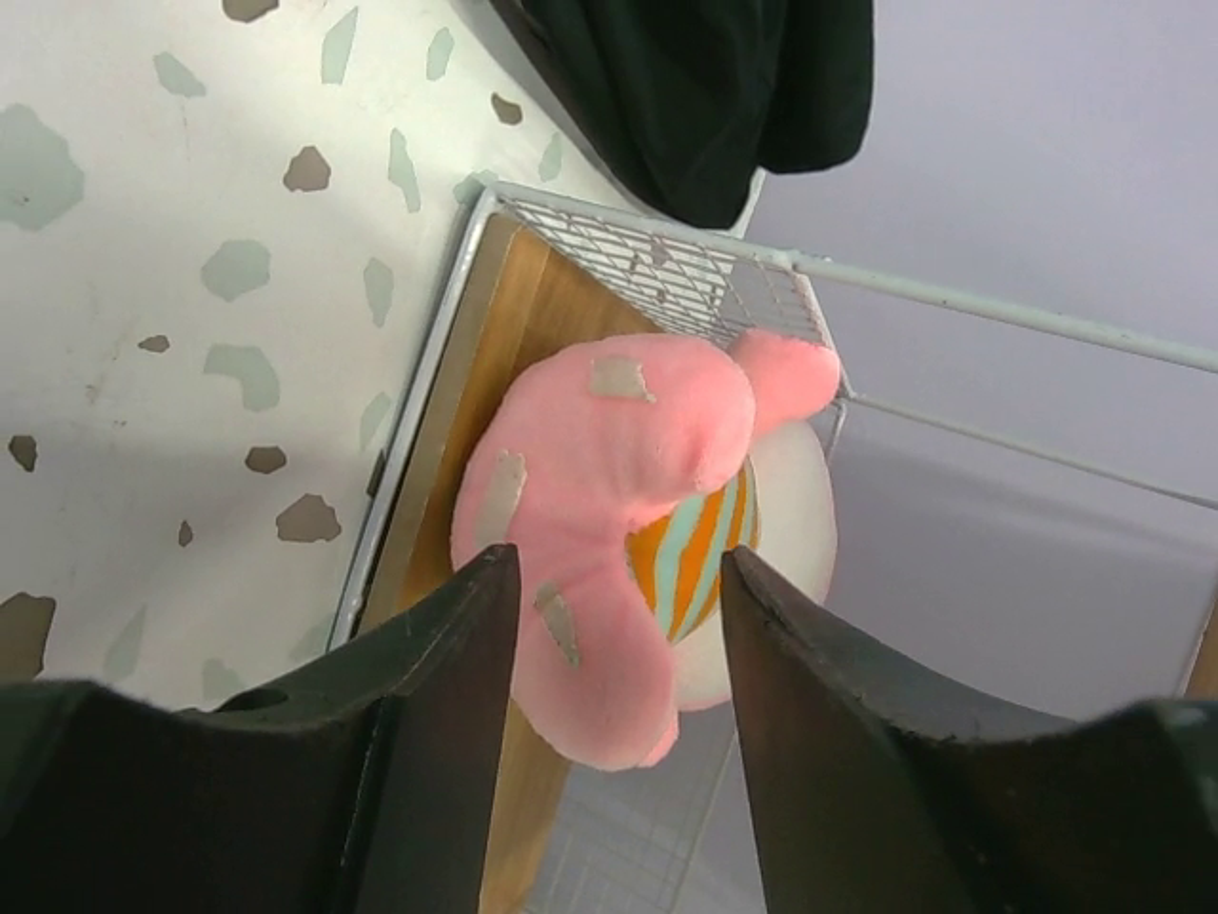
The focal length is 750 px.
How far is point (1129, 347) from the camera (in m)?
0.134
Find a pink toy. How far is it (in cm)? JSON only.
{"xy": [623, 427], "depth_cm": 16.5}
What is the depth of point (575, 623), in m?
0.165
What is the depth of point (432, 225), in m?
0.177
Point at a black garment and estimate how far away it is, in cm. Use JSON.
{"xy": [691, 94], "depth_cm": 21.1}
